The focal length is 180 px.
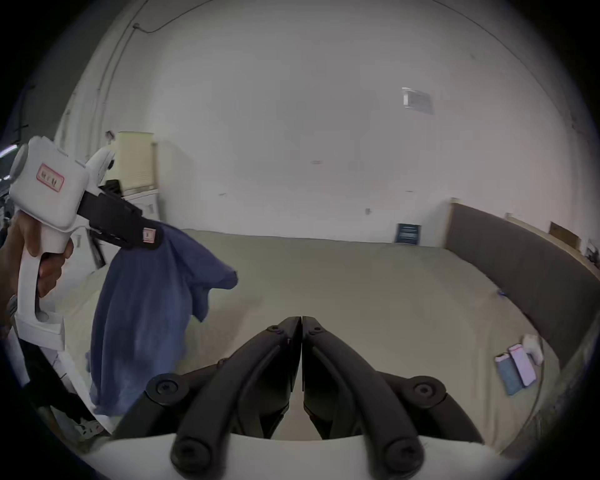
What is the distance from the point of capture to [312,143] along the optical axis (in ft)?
3.136

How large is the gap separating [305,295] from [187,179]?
1231 millimetres

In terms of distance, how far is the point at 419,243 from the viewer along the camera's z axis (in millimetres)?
1054

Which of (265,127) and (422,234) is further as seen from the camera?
(422,234)

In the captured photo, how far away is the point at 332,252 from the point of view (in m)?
0.881

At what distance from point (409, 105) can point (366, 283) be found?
1121 millimetres

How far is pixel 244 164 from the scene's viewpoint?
1047 millimetres

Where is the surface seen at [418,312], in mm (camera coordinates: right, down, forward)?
(361, 219, 435)

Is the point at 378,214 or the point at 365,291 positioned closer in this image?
the point at 365,291

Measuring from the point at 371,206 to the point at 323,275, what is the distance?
2.015 ft

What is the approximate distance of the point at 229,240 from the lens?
3.422ft

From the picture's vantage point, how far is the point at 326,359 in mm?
65

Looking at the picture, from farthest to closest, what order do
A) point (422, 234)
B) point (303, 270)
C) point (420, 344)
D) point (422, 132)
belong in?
point (422, 234) → point (422, 132) → point (303, 270) → point (420, 344)

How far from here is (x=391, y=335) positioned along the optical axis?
0.374 metres

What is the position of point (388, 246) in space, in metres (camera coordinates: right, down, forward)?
(0.524, 0.033, 0.968)

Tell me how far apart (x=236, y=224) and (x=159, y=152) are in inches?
38.97

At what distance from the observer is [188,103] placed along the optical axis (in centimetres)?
91.9

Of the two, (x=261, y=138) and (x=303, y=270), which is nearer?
(x=303, y=270)

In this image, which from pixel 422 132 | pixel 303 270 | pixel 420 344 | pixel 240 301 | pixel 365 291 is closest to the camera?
pixel 420 344

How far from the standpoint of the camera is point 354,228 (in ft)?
3.576

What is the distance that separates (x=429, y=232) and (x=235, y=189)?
1.361 metres

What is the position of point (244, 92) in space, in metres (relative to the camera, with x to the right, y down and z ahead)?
(-0.367, -0.984, 0.871)

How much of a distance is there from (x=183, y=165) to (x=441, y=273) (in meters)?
1.756
